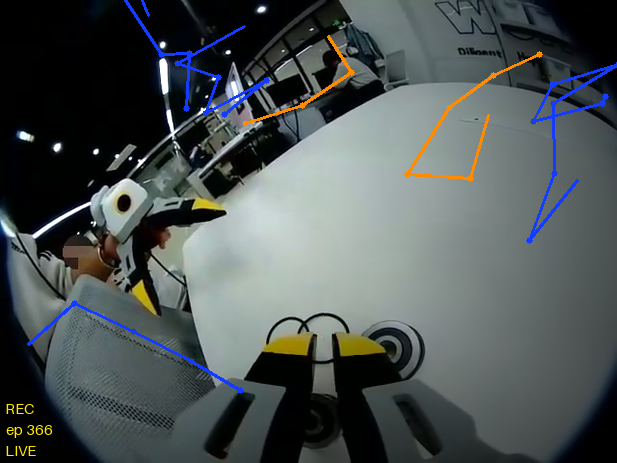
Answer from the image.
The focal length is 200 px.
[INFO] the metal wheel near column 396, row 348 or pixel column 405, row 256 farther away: pixel column 405, row 256
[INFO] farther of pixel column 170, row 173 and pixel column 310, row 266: pixel column 170, row 173
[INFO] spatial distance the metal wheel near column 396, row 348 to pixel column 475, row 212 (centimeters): 14.9
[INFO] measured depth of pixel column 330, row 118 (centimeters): 185.7
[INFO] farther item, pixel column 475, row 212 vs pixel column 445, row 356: pixel column 475, row 212
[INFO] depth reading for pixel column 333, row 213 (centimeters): 25.3
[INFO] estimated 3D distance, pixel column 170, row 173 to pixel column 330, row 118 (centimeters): 441.1
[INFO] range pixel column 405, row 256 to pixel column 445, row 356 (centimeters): 9.2
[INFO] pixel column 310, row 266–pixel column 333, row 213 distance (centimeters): 7.9
